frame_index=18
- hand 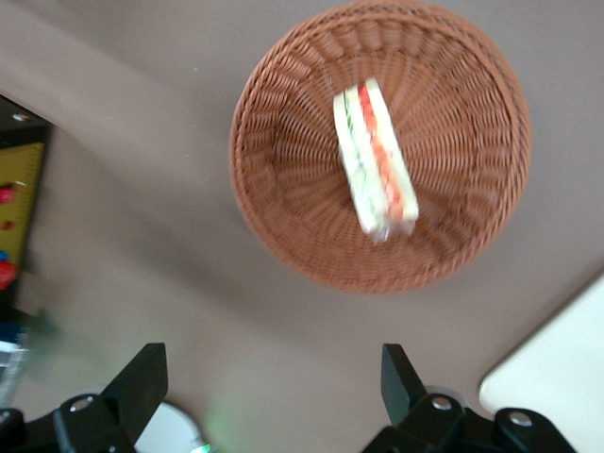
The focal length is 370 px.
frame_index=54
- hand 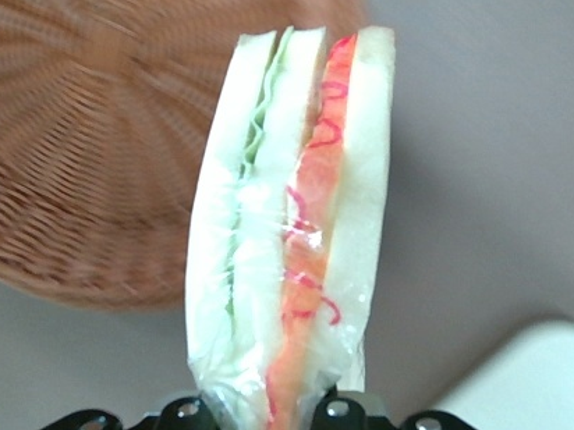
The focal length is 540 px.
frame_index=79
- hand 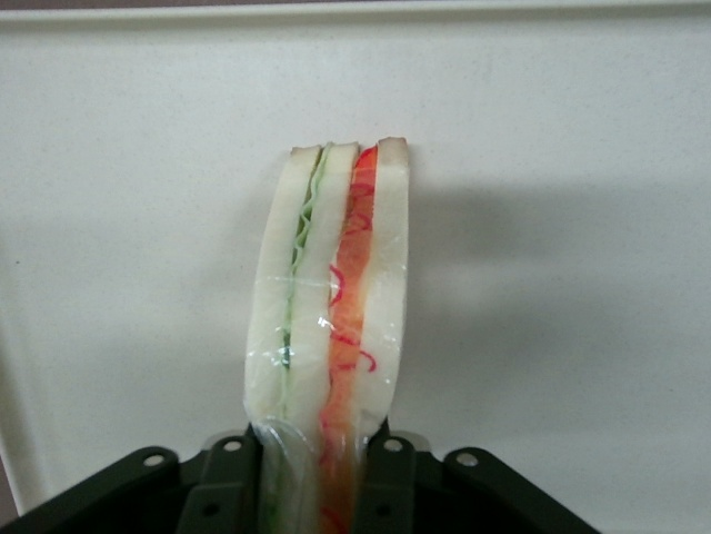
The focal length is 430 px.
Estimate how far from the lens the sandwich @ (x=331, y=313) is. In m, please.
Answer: That's 0.127 metres.
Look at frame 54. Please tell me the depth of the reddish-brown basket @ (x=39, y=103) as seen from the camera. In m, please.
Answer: It's roughly 0.337 metres from the lens.
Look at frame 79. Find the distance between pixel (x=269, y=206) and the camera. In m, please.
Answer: That's 0.183 metres.
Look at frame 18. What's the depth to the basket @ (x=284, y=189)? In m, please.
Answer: The camera is 0.431 metres from the basket @ (x=284, y=189).
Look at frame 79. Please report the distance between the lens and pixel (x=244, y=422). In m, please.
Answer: 0.213 metres or so.
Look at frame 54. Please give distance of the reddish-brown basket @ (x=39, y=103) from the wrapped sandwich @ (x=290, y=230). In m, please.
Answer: Roughly 0.269 metres in a straight line.
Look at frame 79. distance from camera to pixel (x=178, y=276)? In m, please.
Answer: Estimated at 0.193 metres.
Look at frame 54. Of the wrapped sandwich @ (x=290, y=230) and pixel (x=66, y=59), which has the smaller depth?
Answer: The wrapped sandwich @ (x=290, y=230) is closer.
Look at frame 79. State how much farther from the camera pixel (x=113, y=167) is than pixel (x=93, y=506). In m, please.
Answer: 0.087 metres farther.
